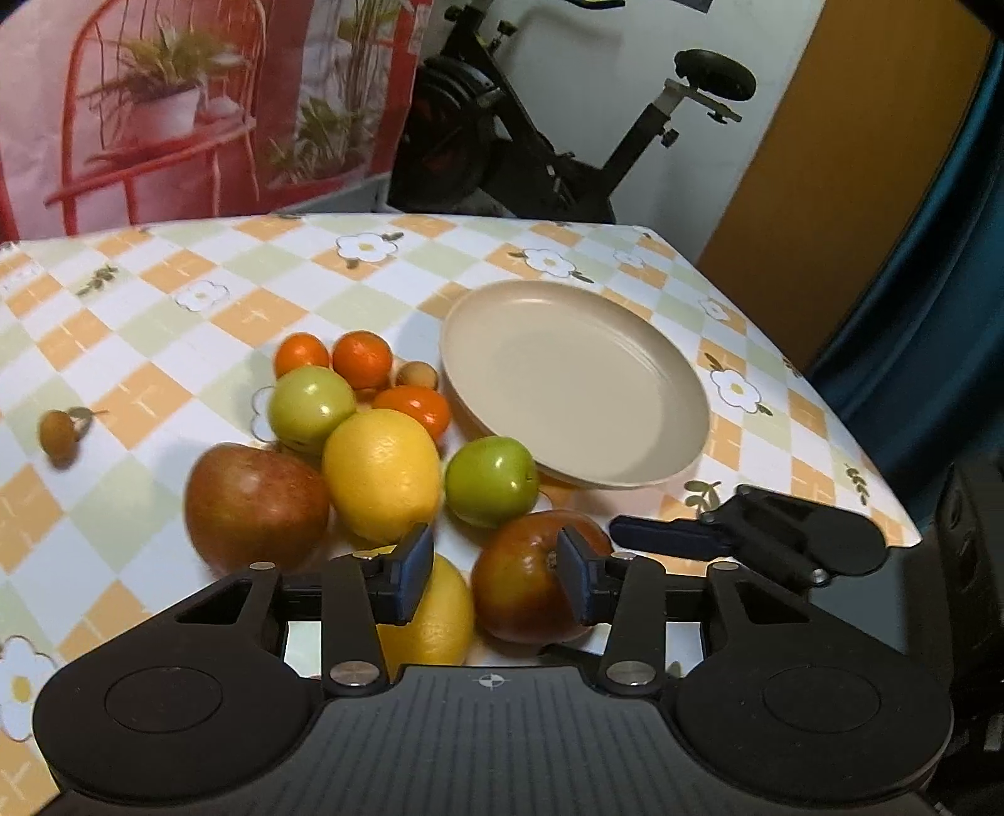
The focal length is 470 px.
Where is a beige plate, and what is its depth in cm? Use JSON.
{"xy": [552, 366], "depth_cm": 33.0}
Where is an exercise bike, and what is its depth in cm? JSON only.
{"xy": [451, 151], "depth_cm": 119.0}
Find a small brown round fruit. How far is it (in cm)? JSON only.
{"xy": [521, 604], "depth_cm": 16.8}
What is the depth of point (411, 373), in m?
0.266
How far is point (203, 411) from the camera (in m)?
0.237
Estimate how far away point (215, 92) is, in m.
0.578
